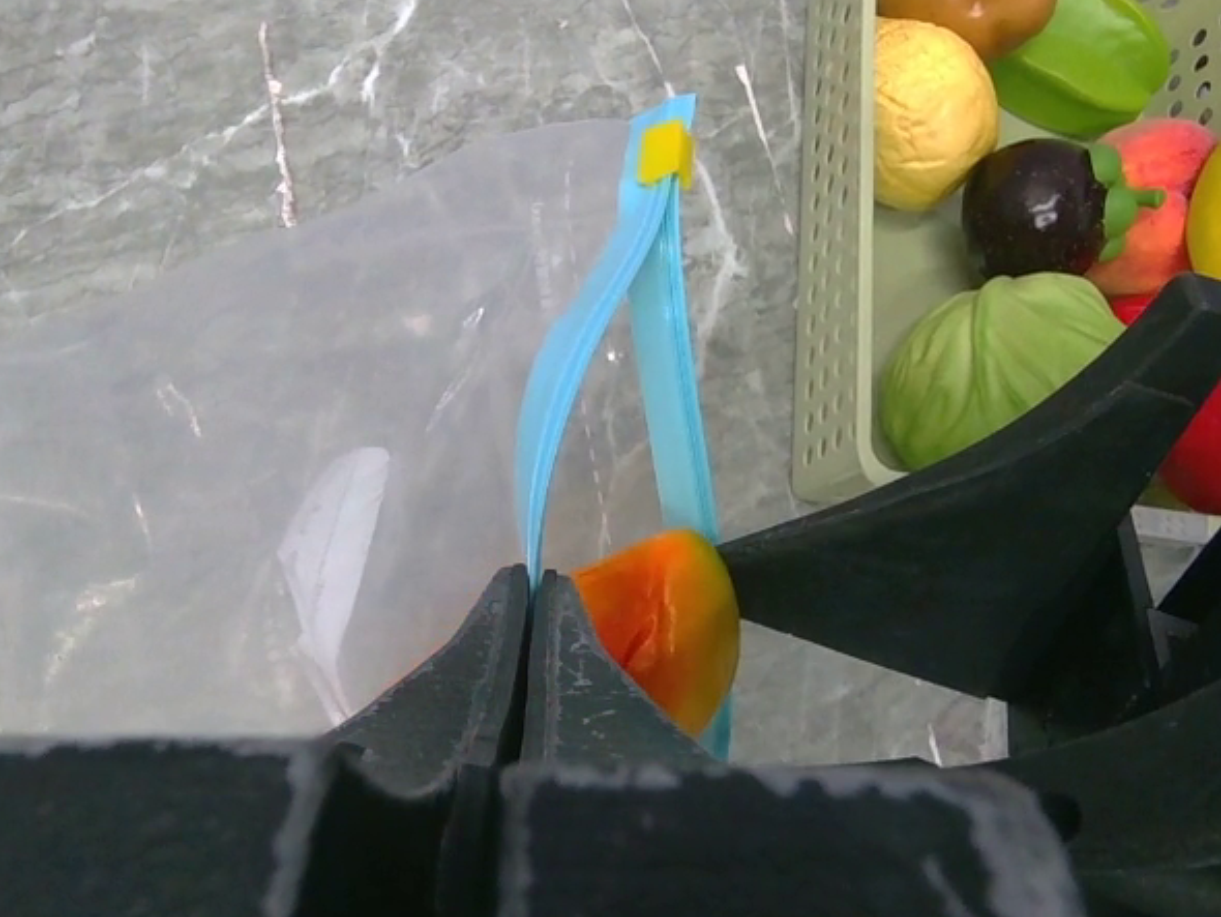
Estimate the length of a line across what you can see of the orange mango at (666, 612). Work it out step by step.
Physical span ≈ 3.9 cm
Edges: (633, 545), (716, 710)
Span in pixels = √((716 - 633)² + (710 - 545)²) = 185 px
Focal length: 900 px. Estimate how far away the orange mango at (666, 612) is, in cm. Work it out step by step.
Depth = focal length × physical span / span in pixels = 900 × 3.9 / 185 = 19.0 cm
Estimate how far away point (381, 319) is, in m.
0.380
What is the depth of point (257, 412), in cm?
36.3
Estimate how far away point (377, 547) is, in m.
0.361
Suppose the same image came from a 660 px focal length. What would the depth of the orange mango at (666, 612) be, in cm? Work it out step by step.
Depth = focal length × physical span / span in pixels = 660 × 3.9 / 185 = 13.9 cm
